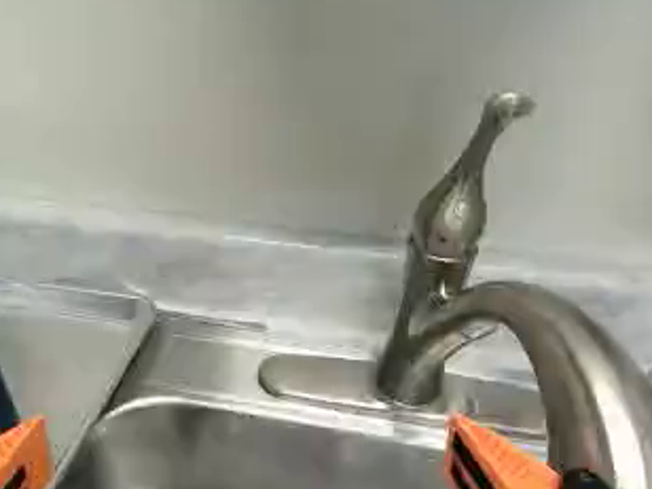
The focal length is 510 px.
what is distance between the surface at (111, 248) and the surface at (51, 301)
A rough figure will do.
9 cm
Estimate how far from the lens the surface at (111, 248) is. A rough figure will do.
50 cm
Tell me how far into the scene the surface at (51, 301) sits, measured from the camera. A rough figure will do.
50 cm
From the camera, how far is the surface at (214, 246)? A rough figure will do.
49 cm
